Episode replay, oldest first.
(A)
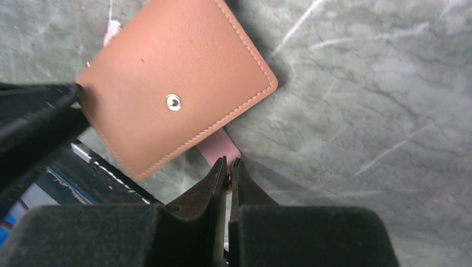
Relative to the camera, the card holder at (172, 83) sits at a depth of 12.7 cm.
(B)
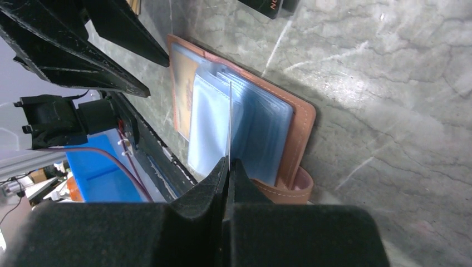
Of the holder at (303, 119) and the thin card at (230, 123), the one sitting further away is the thin card.
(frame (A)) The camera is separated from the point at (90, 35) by 18.4 cm.
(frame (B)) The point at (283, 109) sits 13.5 cm from the camera.
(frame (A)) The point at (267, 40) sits 12.6 cm from the camera.
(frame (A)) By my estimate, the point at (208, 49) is 11.9 cm from the camera.
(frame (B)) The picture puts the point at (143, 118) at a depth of 38.2 cm.
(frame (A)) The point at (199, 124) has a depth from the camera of 13.1 cm.
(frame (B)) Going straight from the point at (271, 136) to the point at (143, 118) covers 29.2 cm.
